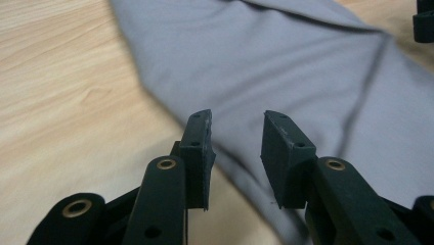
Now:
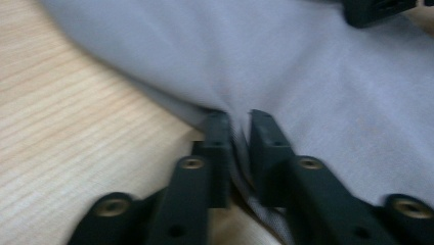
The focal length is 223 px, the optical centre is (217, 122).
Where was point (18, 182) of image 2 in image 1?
out of view
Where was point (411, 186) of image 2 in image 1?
out of view
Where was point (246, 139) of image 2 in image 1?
moved
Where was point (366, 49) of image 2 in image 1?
out of view
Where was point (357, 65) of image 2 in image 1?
out of view
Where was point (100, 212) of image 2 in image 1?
on the gripper
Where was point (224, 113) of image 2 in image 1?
moved
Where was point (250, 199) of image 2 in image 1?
moved
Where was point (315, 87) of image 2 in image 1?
out of view
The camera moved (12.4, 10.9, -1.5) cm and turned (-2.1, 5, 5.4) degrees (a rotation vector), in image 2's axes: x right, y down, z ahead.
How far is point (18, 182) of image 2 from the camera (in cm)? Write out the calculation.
In image 1: out of view, so can't triangulate
Depth by eye ≈ 9.7 cm
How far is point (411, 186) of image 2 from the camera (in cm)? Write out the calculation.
In image 1: out of view, so can't triangulate
Depth by eye ≈ 9.7 cm
